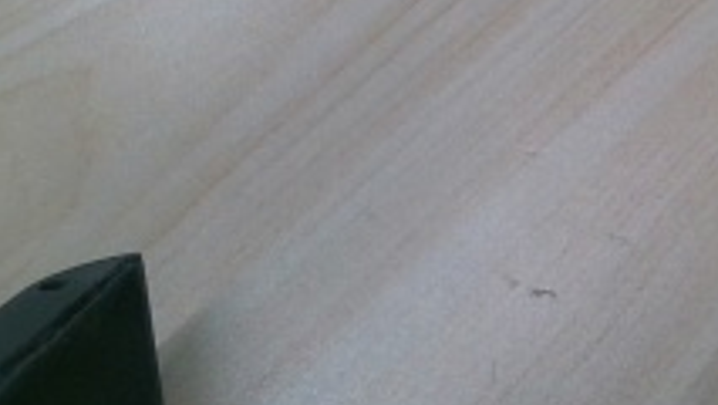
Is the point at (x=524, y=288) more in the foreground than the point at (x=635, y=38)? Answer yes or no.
yes
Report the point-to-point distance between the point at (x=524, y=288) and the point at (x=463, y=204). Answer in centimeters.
roughly 1.6 cm
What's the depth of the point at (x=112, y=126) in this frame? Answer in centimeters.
roughly 12.5 cm
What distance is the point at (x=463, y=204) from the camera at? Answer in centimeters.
roughly 11.2 cm
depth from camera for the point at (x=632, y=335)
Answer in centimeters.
roughly 10.0 cm
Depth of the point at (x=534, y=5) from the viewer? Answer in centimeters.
roughly 13.1 cm
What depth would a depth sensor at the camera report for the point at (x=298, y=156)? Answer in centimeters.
roughly 11.9 cm
